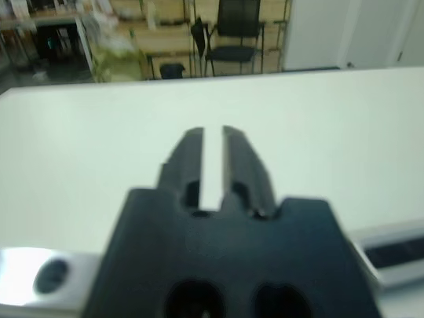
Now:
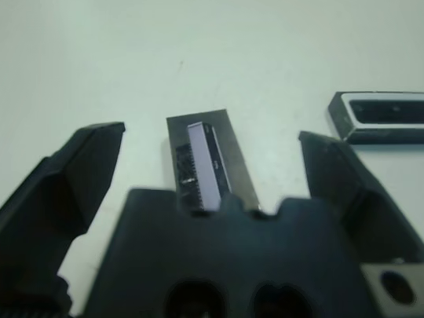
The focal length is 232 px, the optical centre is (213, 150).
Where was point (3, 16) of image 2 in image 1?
out of view
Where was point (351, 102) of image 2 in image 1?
[366, 251]
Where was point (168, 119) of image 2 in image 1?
hidden
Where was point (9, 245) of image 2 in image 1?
on the gripper
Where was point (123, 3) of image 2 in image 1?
[116, 149]
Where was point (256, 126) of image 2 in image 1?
hidden
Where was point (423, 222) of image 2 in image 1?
out of view
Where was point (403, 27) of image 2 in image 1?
[372, 145]
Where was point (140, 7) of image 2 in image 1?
[132, 152]
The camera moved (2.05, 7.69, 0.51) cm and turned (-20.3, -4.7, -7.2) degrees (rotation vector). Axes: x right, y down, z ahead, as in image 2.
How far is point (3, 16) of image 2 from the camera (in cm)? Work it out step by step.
In image 1: out of view, so can't triangulate
Depth ≈ 34.4 cm
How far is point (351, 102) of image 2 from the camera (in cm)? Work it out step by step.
In image 1: (366, 251)
Lens distortion: small
Corrected for the turn = (366, 251) rotated by (20.3, 4.7, 7.2) degrees = (369, 184)
Disparity in y = 184 - 102 = 82 px
Pixels from centre = 184 - 150 = 34 px
Depth = (focal length × move down - pixels from centre × move ahead) / disparity = (232 × 7.69 - 34 × 0.51) / 82 = (1784.08 - 17.34) / 82 = 1766.74 / 82 = 21.5 cm
